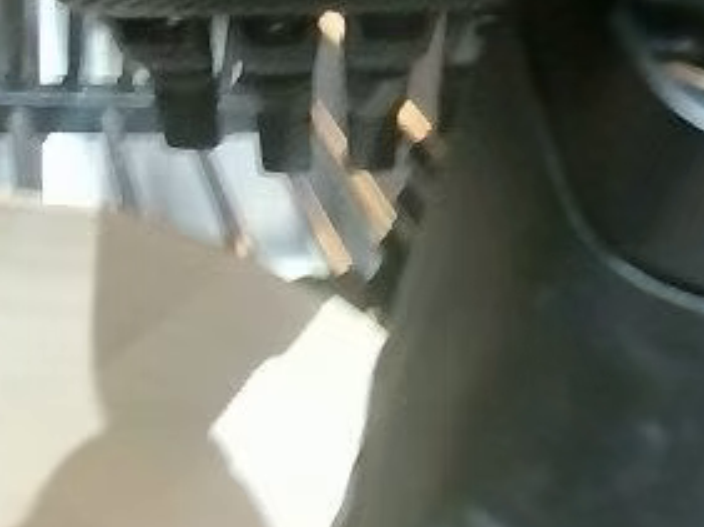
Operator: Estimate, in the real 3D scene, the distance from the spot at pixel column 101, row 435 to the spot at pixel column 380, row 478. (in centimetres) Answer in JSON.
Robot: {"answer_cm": 11.3}
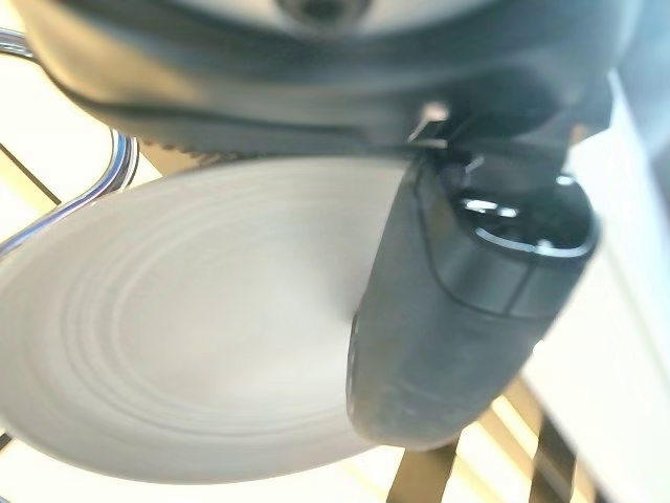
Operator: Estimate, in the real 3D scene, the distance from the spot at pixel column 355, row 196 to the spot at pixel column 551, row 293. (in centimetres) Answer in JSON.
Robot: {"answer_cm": 4.5}
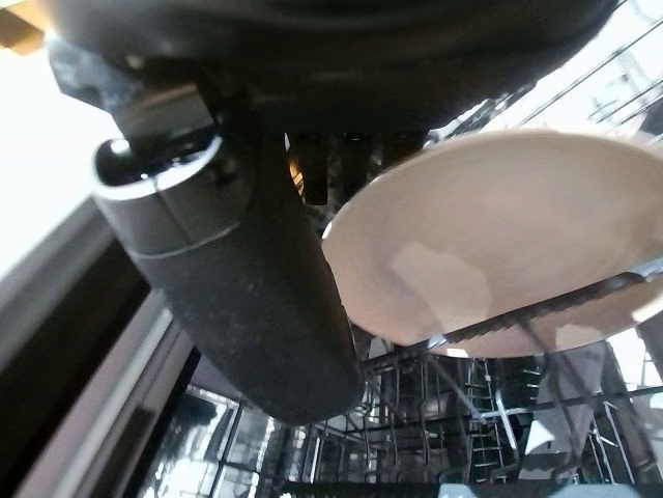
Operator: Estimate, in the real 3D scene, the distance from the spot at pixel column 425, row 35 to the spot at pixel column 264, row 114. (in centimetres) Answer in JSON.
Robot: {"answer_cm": 2.9}
